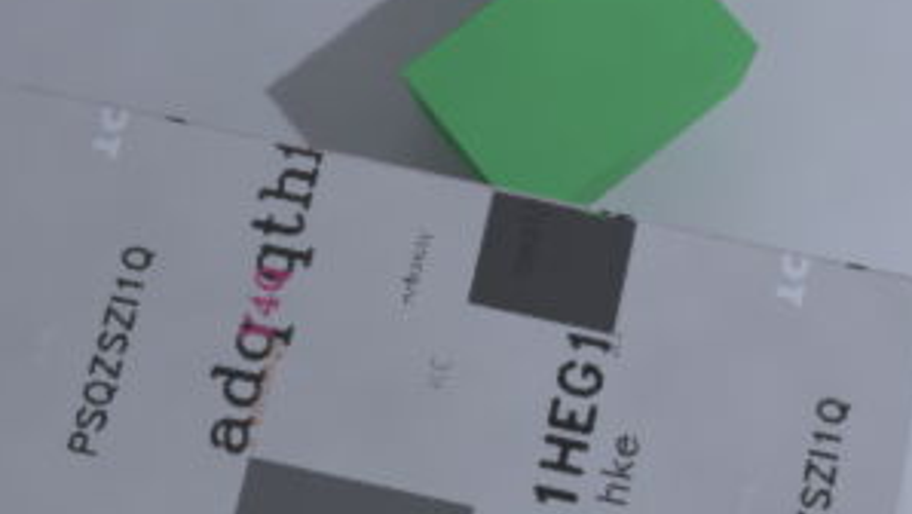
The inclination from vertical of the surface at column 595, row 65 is 90°.
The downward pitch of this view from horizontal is 81°.
